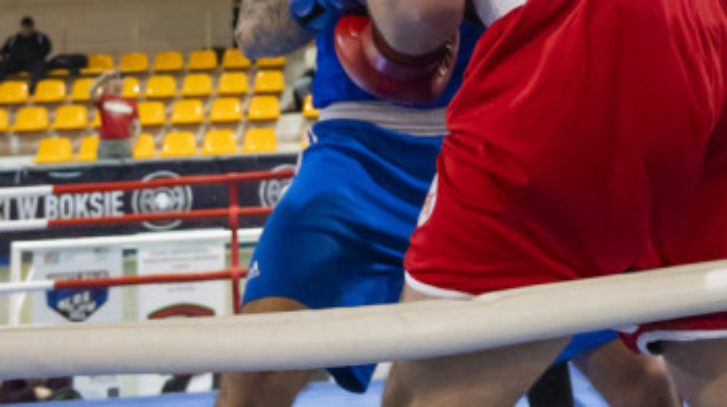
width of the blue boxing shorts seen at (352, 225) in scene: 0.40 metres
distance camera to the red boxing glove seen at (391, 63): 1.72 metres
the boxer in blue shorts seen at (364, 266) to the red boxing shorts seen at (609, 142) straight line: 0.75 metres
the blue boxing shorts seen at (352, 225) range from camera: 2.23 metres
